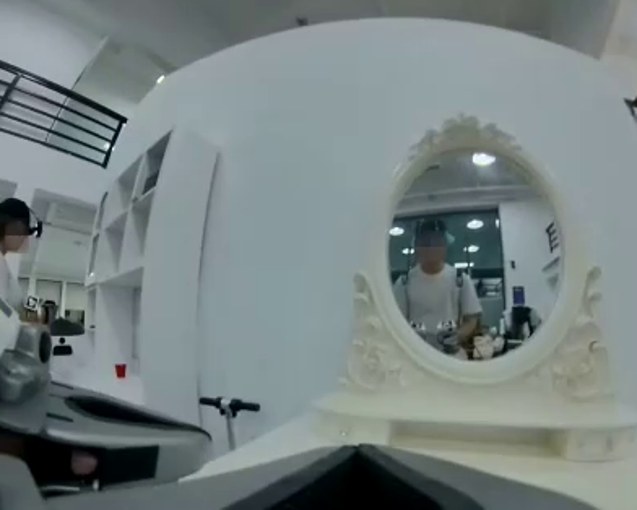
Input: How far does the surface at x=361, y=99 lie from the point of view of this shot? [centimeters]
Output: 88.5 cm
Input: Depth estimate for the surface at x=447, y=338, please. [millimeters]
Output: 543 mm
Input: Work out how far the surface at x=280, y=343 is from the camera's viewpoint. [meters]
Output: 0.773 m
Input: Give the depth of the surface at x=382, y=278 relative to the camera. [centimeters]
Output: 62.8 cm
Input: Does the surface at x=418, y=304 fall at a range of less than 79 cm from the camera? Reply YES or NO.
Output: YES
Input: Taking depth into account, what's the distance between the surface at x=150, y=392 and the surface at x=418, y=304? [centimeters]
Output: 98.5 cm
